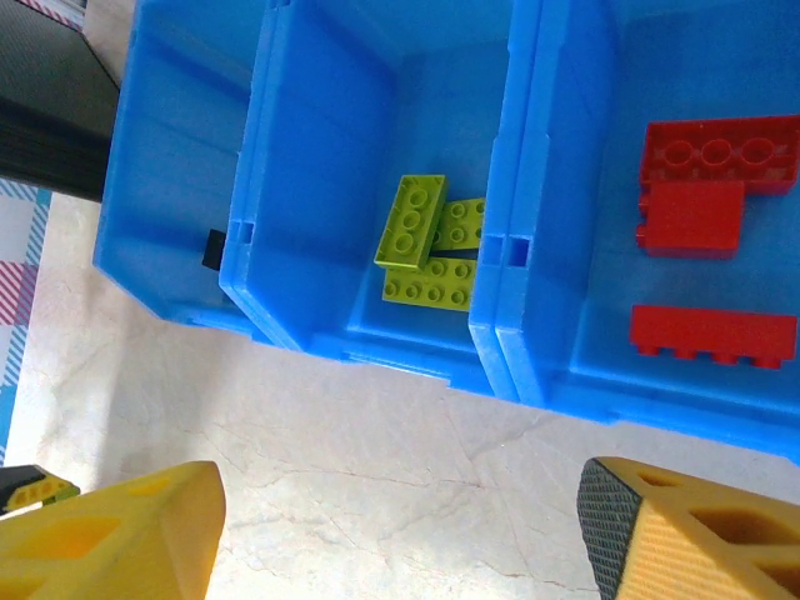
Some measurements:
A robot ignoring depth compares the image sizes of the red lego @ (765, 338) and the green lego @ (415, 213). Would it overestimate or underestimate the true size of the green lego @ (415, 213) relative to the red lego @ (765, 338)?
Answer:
underestimate
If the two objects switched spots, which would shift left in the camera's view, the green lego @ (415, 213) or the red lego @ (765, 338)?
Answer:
the red lego
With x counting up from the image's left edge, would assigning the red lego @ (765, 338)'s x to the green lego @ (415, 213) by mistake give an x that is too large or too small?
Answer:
too large
